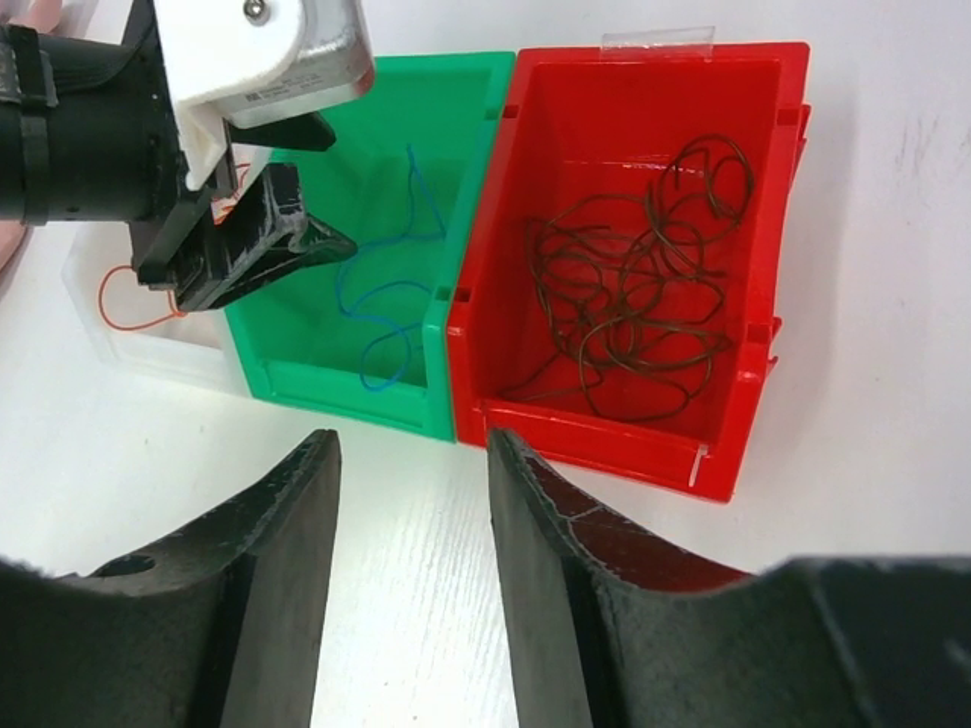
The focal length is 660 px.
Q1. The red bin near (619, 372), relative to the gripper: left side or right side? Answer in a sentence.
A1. To grasp the red bin, the jaws have to slide right.

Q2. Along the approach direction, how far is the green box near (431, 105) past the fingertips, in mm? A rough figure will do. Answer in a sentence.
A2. Looking down the gripper's axis, the fingertips are behind the green box by 241 mm.

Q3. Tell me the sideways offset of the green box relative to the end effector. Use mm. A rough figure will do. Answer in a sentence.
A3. The horizontal offset in the image from the tool tip to the green box is 9 mm right.

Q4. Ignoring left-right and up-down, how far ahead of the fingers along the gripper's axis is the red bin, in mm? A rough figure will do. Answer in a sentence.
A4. For the fingertips to be even with the red bin, the arm must advance 116 mm.

